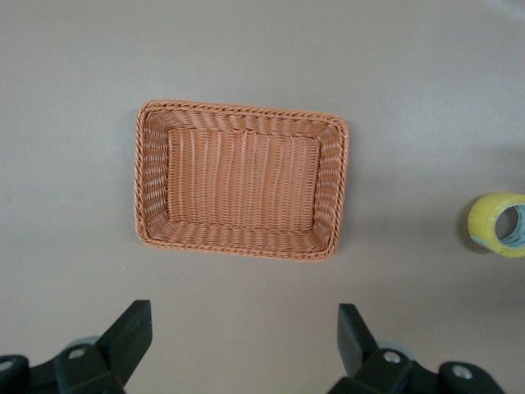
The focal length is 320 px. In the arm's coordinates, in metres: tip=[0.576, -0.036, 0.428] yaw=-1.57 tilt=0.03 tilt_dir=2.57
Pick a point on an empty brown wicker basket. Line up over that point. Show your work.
Empty brown wicker basket: pixel (237, 107)
Going straight down, the gripper lands at: (263, 208)
Error right in the image ≈ -0.036 m
Error up in the image ≈ 0.171 m
Image right, in the arm's axes = (cos(yaw), sin(yaw)) = (cos(-1.57), sin(-1.57)) = (0.001, -1.000)
Image up, in the arm's axes = (-sin(yaw), cos(yaw)) = (1.000, 0.001)
Move = error right × image right + error up × image up = -0.036 × (0.001, -1.000) + 0.171 × (1.000, 0.001) = (0.171, 0.036) m
New position = tip + move = (0.576, -0.036) + (0.171, 0.036) = (0.747, 0.000) m
Distance to move = √(0.171² + 0.036²) = 0.175 m
Lined up before moving (within 0.02 m)? 0.175 ≥ 0.02, so no
